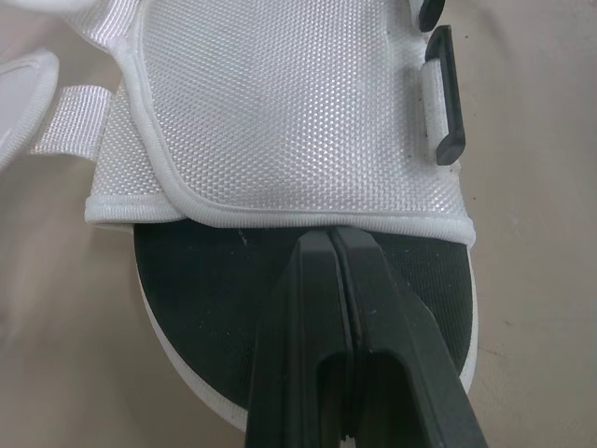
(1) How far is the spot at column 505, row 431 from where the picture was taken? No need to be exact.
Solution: 8 centimeters
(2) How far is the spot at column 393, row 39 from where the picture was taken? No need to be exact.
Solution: 11 centimeters
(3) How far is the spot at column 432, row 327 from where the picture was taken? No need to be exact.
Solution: 6 centimeters
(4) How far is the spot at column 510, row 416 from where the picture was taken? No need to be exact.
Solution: 8 centimeters
